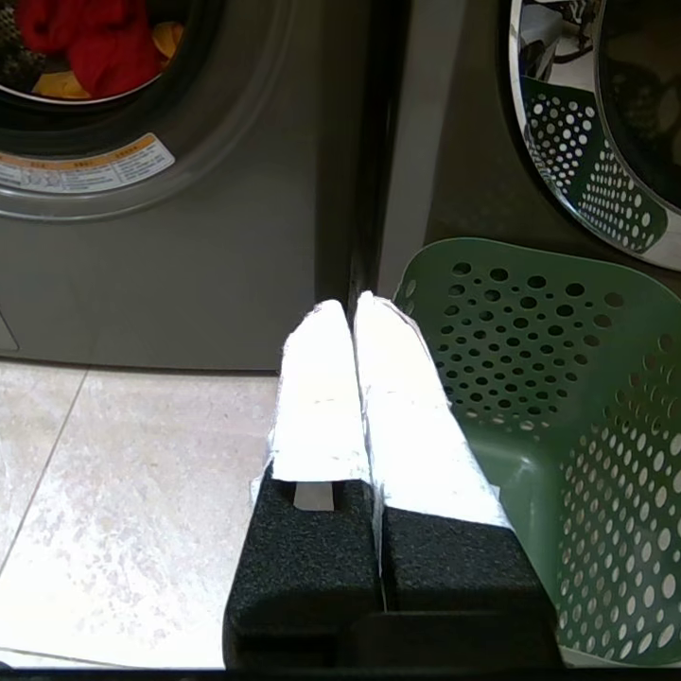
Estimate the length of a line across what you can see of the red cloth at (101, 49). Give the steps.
Real span: about 14.9 cm
Edges: (30, 49), (155, 49)
Span in pixels = 155 - 30 = 125 px
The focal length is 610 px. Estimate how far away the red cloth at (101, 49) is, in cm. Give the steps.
Depth = focal length * real span / span in pixels = 610 * 14.9 / 125 = 72.7 cm
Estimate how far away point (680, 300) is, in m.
0.57
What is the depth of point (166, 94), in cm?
59.7
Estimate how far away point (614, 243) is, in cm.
58.8
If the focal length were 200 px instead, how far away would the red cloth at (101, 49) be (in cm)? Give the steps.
Depth = focal length * real span / span in pixels = 200 * 14.9 / 125 = 23.8 cm
